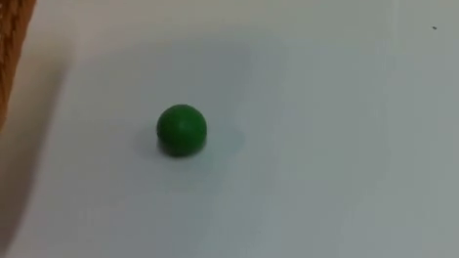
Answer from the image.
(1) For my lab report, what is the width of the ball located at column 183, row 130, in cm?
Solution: 4.4
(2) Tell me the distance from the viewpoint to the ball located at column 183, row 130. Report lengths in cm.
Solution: 52.0
